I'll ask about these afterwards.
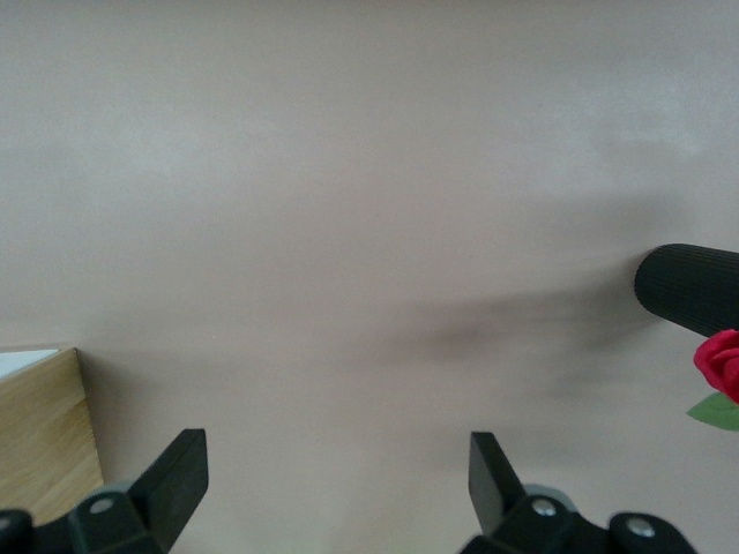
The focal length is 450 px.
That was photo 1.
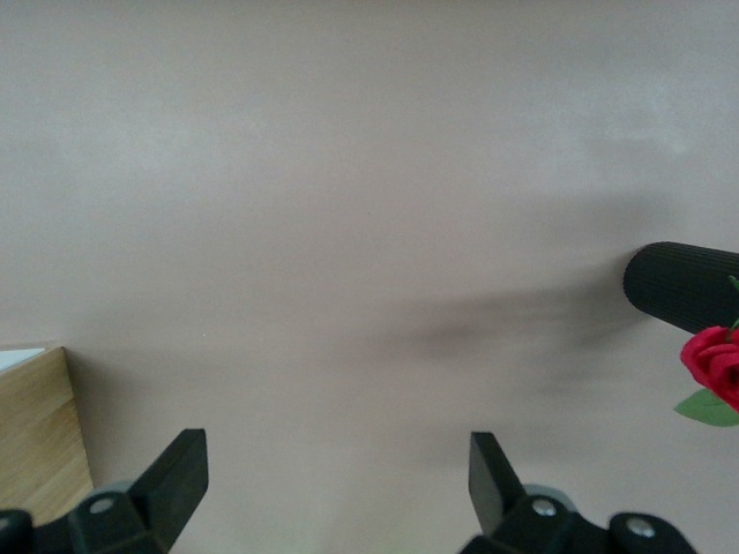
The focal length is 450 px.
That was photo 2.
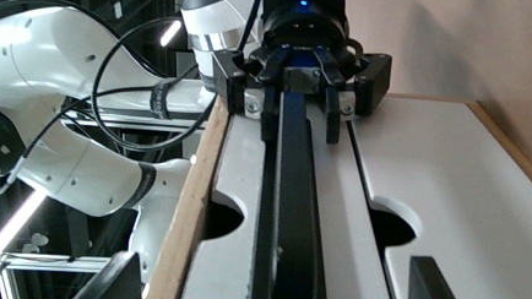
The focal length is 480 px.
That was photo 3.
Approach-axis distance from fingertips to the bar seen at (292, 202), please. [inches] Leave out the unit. 0.4
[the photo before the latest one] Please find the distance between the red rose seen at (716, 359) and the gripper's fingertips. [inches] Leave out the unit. 7.7
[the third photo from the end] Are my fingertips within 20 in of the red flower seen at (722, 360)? yes
